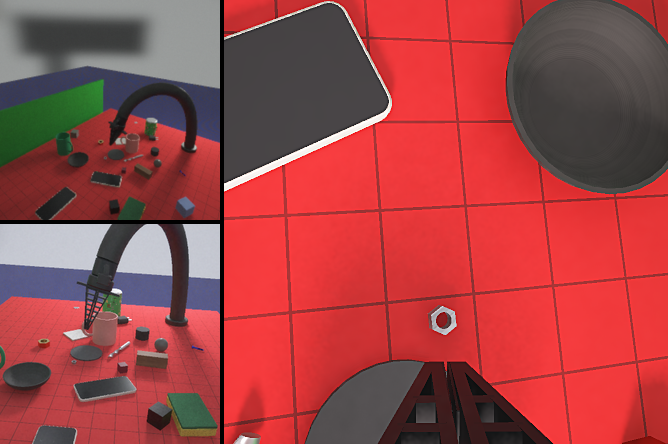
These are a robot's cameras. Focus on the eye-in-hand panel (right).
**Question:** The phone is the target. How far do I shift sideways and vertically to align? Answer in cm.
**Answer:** left by 9.9cm and up by 8.7cm

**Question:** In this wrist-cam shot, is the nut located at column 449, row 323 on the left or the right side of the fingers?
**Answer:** right

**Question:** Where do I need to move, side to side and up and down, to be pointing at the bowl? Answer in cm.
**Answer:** right by 10.3cm and up by 10.4cm

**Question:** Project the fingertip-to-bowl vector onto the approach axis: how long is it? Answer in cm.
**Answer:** 15.5cm

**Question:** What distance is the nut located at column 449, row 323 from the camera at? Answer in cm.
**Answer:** 23.8cm

